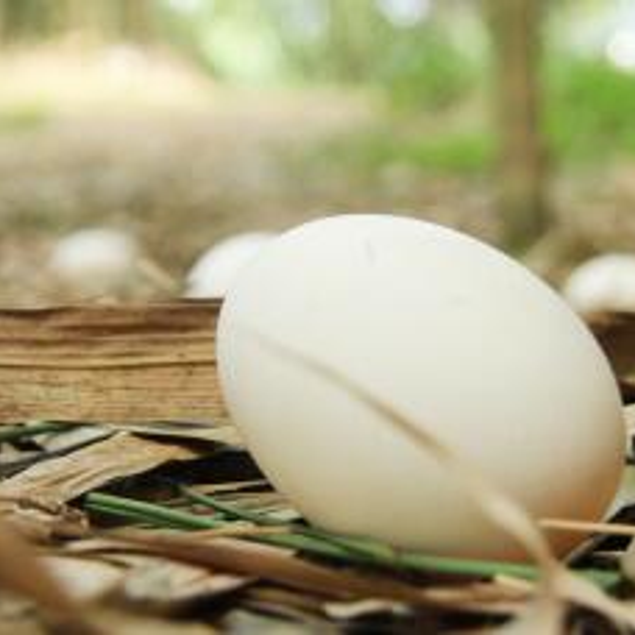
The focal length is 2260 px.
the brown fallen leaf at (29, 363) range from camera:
14 inches.
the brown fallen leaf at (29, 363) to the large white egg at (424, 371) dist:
3 inches.
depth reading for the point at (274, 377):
12 inches.
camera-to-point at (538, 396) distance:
12 inches.
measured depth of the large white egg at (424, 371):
12 inches.
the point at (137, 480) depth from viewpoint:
14 inches.
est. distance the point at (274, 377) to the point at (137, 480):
2 inches.
